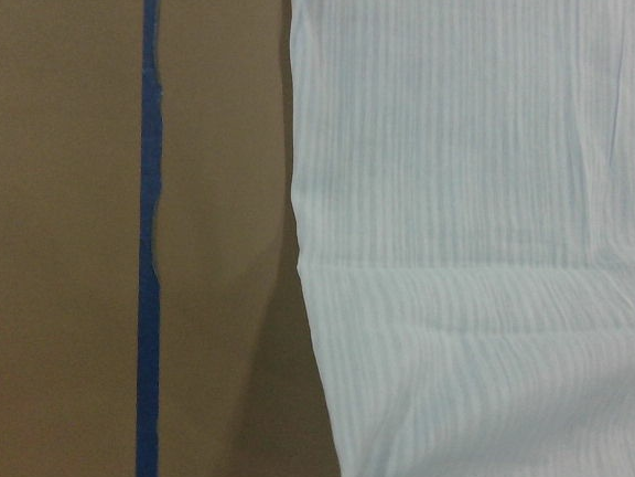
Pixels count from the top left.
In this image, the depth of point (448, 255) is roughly 0.254 meters.
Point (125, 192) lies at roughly 0.241 meters from the camera.
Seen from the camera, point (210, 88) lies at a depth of 0.250 meters.
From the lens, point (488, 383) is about 0.234 meters away.
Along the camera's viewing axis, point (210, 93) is 0.250 meters out.
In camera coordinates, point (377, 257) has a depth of 0.250 meters.
